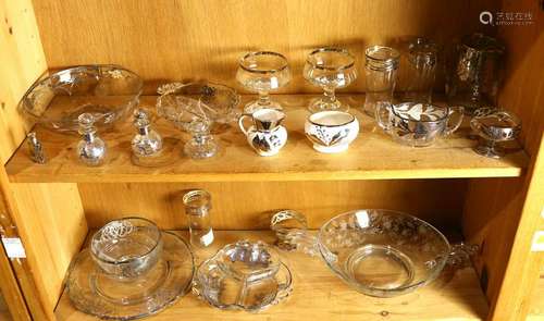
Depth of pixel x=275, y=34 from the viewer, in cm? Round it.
roughly 153 cm
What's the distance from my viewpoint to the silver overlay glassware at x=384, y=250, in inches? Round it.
roughly 66 in
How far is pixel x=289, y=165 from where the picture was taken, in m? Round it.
roughly 1.42 m
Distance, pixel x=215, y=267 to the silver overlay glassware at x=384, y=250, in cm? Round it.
roughly 31 cm
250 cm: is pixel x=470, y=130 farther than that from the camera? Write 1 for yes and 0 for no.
0
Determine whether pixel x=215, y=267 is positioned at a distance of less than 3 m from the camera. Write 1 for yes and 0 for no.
1
